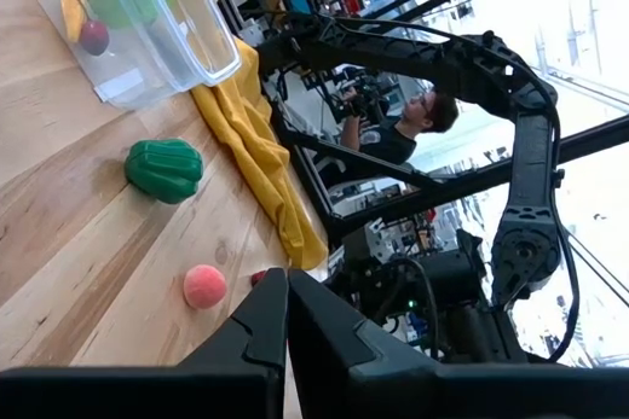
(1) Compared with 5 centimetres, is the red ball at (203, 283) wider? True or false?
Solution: false
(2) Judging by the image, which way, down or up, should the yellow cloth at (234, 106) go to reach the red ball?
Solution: down
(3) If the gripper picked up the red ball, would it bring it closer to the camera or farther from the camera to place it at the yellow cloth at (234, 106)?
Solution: farther
